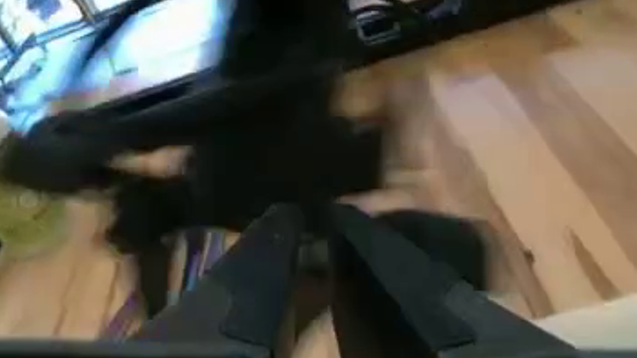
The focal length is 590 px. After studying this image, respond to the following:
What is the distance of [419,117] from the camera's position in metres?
0.534

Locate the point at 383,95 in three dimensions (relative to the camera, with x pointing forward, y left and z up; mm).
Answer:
(575, -61, 82)

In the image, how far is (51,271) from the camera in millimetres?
518

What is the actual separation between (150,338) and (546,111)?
479 millimetres

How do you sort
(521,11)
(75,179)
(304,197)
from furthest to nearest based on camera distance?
1. (521,11)
2. (75,179)
3. (304,197)

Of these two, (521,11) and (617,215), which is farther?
(521,11)

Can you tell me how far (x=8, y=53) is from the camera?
3.256m

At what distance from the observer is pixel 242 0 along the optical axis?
0.546 feet

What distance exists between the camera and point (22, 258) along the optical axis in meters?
0.546

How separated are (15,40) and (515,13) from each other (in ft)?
11.006

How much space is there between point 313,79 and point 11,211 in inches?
16.77

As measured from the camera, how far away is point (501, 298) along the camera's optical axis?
0.373m

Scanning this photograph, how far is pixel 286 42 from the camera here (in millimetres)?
184

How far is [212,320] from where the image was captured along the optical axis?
63 mm

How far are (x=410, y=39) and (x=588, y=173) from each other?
0.249 m

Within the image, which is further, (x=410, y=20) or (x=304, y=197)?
(x=410, y=20)

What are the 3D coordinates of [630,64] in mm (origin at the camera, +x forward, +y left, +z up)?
(504, -256, 96)

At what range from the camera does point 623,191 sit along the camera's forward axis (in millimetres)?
408

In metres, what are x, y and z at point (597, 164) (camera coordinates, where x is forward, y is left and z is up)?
(0.432, -0.194, 0.011)

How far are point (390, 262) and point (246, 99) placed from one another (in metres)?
0.113

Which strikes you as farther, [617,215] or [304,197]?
[617,215]

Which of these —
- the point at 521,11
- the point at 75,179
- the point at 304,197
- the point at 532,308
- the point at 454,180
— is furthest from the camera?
the point at 521,11

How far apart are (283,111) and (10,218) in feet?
1.402
